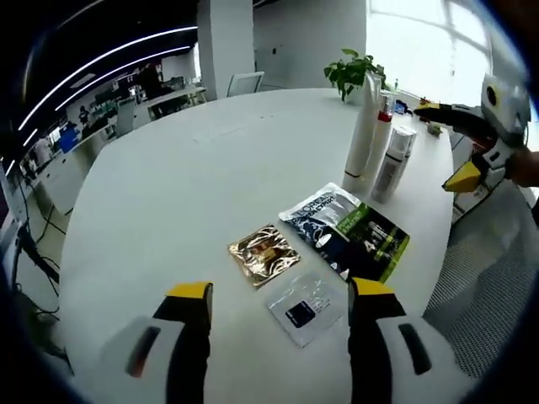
[request] For the gold foil packet at (264, 254), is its width over 1 in? Yes or no?
[reply] yes
[request] In this image, which is closer: the small white packet at (307, 307) or the gold foil packet at (264, 254)?
[reply] the small white packet
[request] What is the depth value of the potted plant? I need it in inches.
[reply] about 28.2 in
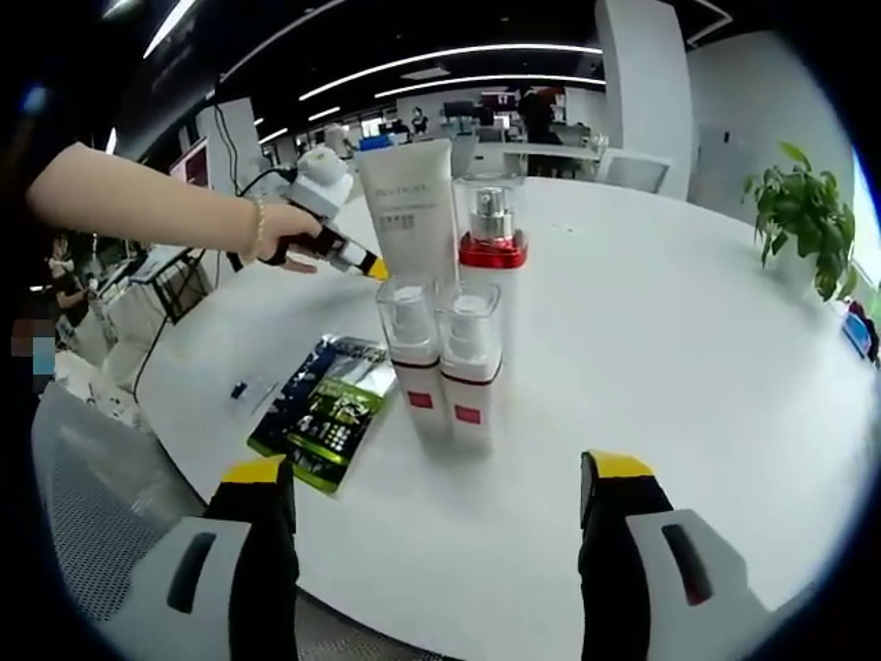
[request] For the small bottle at (465, 303), is its width over 2 in? Yes or no?
[reply] no
[request] In this image, which is closer: the tall white squeeze tube at (408, 182) or the small bottle at (465, 303)?
[reply] the small bottle
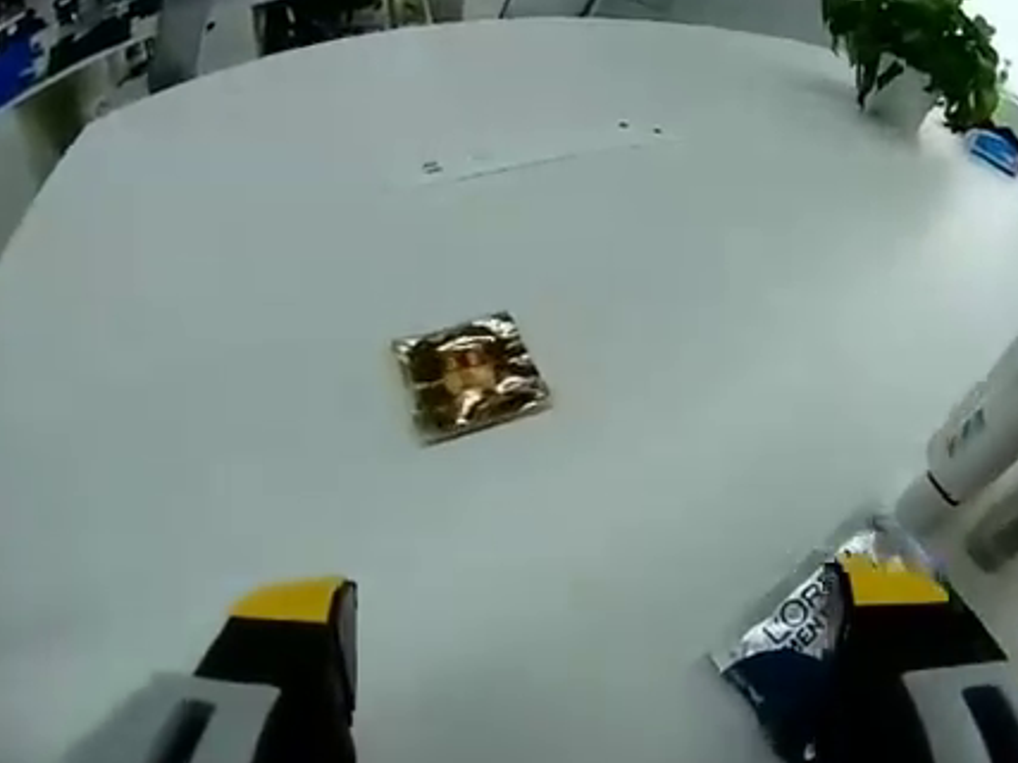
[request] For the small gold packet, is its width over 2 in? Yes or no?
[reply] yes
[request] In this image, which is closer: the potted plant or the small gold packet?
[reply] the small gold packet
